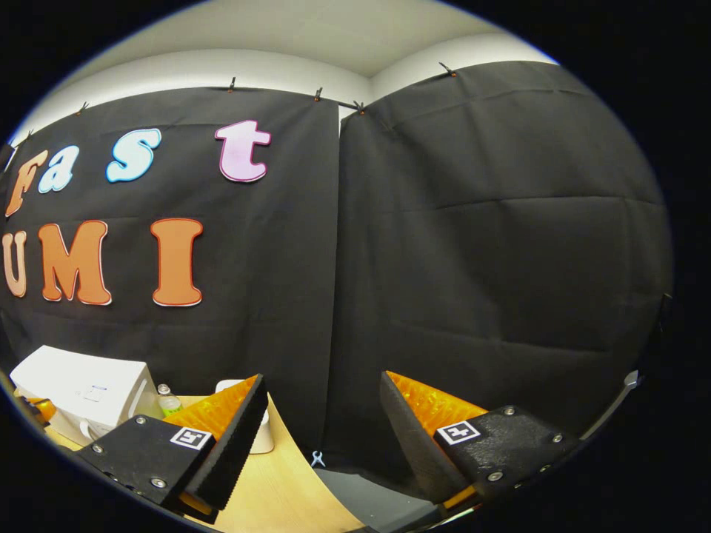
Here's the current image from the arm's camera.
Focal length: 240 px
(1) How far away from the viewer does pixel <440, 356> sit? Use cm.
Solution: 59.3 cm
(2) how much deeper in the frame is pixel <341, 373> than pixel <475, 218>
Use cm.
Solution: 36.5 cm
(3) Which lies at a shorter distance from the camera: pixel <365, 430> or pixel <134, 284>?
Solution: pixel <134, 284>
